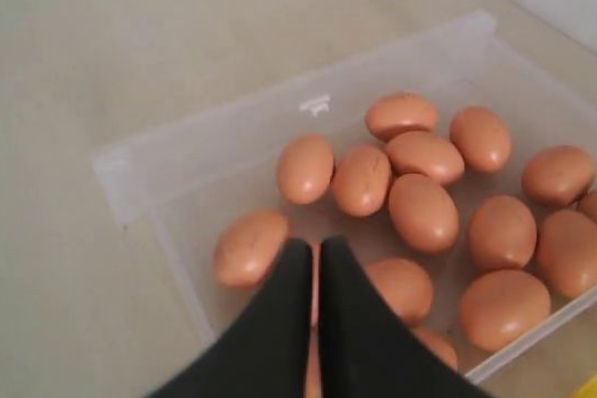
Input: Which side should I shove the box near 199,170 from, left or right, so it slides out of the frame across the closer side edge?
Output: right
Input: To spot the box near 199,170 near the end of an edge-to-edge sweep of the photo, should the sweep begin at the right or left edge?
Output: right
